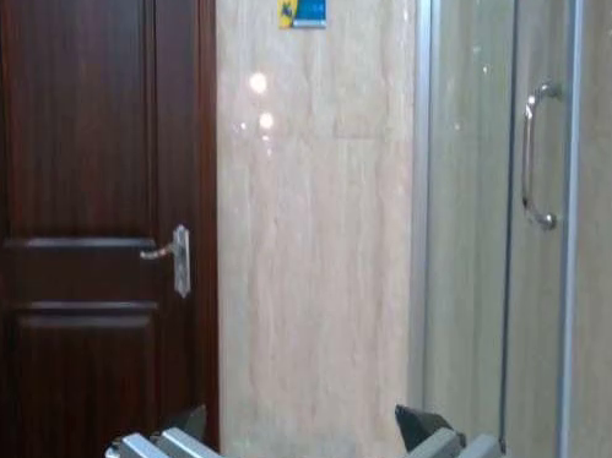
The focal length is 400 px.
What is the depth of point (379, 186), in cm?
104.0
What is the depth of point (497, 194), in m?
0.694
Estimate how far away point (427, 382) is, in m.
0.995
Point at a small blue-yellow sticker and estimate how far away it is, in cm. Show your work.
Position in the image: (303, 10)
Opposite edges: (280, 11), (325, 11)
Apparent size = 325 - 280 = 45 px
Actual size ~ 11.7 cm
Depth = focal length * actual size / apparent size = 400 * 11.7 / 45 = 104.0 cm
